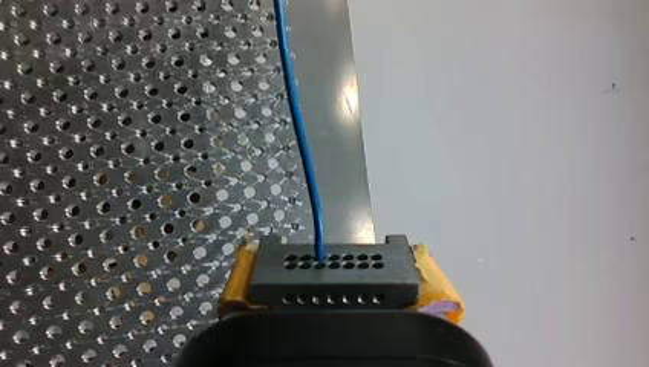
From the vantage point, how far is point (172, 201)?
32.9 cm

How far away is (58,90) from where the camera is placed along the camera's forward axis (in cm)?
31.7

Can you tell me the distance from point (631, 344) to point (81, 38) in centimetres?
126.0

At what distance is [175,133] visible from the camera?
0.331 m

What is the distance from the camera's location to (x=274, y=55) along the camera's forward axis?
0.347 metres

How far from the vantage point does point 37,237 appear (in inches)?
12.26

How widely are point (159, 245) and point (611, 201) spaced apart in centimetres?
110.2

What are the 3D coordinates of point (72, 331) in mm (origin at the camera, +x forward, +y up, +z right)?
(314, -91, -172)

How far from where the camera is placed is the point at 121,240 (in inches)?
12.67

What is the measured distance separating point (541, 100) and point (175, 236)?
0.929 meters

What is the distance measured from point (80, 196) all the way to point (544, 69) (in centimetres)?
99.5

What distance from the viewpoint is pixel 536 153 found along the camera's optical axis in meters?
1.006

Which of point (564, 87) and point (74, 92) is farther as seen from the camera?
point (564, 87)

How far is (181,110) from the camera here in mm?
333

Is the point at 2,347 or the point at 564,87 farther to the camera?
the point at 564,87

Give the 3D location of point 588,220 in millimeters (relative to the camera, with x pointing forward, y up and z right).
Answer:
(1068, -57, 604)

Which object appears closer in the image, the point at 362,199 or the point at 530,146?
the point at 362,199
